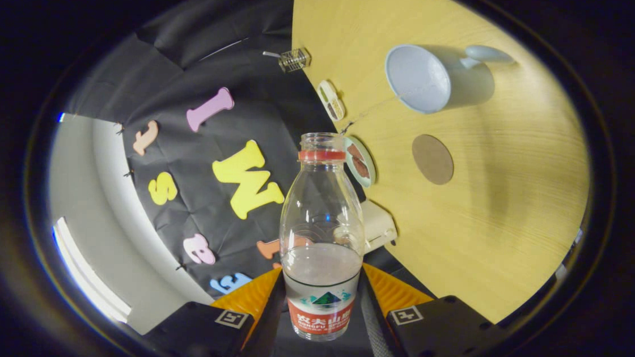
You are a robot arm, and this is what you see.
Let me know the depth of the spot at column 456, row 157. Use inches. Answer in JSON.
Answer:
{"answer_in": 8.8}
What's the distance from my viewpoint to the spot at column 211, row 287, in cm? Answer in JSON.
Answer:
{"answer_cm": 97.3}
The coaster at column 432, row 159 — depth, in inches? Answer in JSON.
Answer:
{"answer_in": 11.1}
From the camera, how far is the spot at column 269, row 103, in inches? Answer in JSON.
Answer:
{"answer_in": 31.6}
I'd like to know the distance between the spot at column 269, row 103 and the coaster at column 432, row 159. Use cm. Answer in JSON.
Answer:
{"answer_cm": 77.0}
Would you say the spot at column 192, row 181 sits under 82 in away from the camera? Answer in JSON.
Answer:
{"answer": true}
